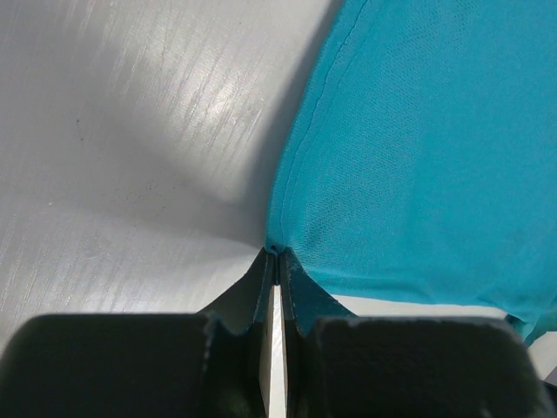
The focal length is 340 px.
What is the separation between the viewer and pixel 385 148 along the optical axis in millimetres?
153

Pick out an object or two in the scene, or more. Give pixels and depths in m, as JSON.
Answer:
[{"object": "teal cloth", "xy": [418, 157], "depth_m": 0.163}]

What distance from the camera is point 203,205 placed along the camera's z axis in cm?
13.2

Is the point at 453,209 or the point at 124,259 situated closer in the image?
the point at 124,259

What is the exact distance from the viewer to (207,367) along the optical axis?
0.112 ft

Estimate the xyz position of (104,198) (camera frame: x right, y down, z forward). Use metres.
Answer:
(-0.057, -0.005, 0.115)

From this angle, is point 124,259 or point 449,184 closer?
point 124,259

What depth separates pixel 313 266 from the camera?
16.5 centimetres

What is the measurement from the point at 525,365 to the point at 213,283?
13.0cm

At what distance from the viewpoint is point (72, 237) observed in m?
0.12

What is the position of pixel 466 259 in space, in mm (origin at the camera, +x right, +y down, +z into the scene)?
(120, 28, 217)

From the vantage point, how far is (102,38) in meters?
0.10

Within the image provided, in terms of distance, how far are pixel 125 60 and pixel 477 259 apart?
0.739 feet

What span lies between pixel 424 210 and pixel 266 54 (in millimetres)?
116

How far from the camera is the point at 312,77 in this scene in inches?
4.99

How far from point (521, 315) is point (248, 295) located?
30.0cm

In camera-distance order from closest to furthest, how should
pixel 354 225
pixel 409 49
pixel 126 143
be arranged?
pixel 126 143 < pixel 409 49 < pixel 354 225

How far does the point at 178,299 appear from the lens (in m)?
0.15
